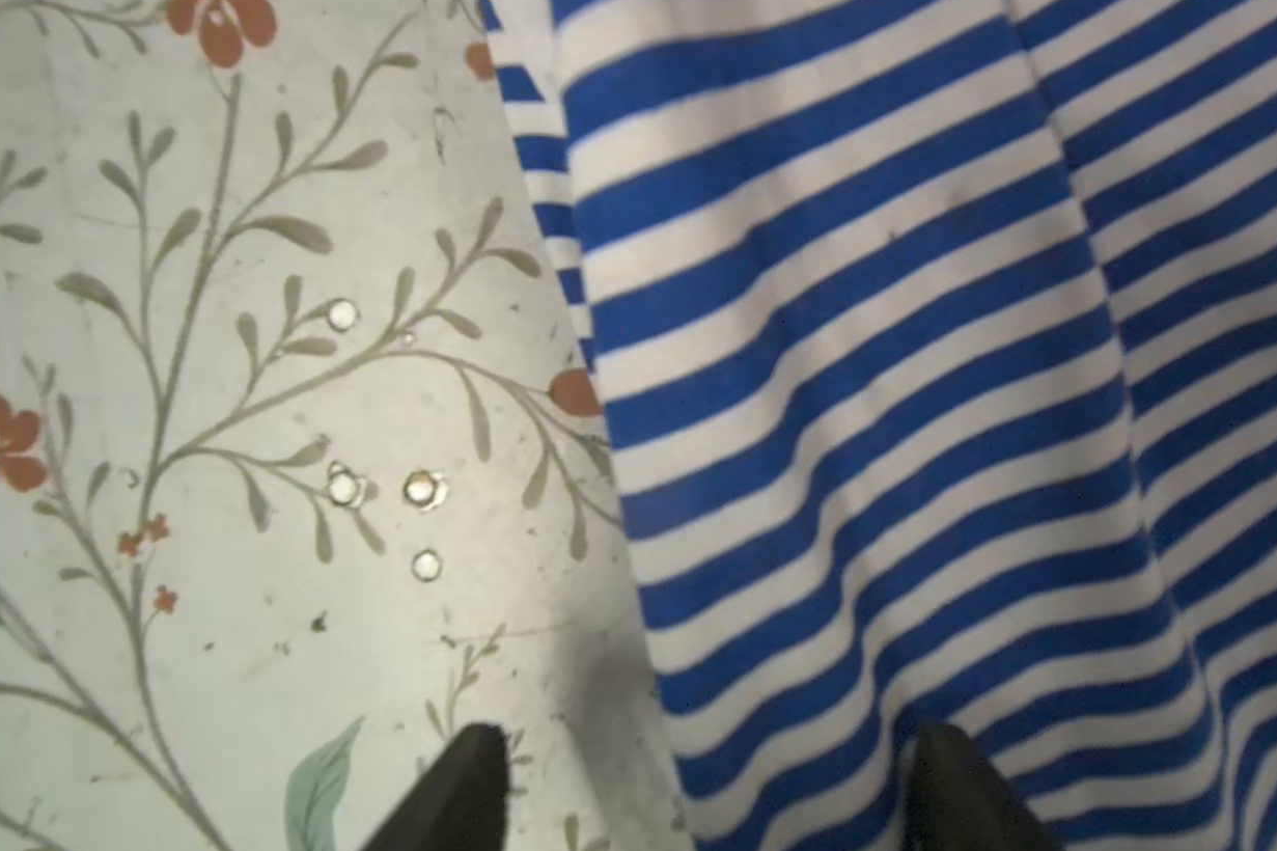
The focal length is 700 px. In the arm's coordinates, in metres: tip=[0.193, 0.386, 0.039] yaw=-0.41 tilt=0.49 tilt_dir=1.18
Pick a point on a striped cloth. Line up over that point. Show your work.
Striped cloth: at (1117, 157)
Spot straight below the gripper: (715, 769)
Gap right in the image ≈ 0.060 m
Gap up in the image ≈ 0.082 m
Image right, in the arm's axes = (cos(yaw), sin(yaw)) = (cos(-0.41), sin(-0.41)) = (0.917, -0.399)
Image up, in the arm's axes = (-sin(yaw), cos(yaw)) = (0.399, 0.917)
Move = gap right × image right + gap up × image up = 0.060 × (0.917, -0.399) + 0.082 × (0.399, 0.917) = (0.088, 0.051) m
New position = tip + move = (0.193, 0.386) + (0.088, 0.051) = (0.281, 0.437) m
Distance to move = √(0.088² + 0.051²) = 0.102 m
Lined up already (within 0.02 m)? 0.102 ≥ 0.02, so no
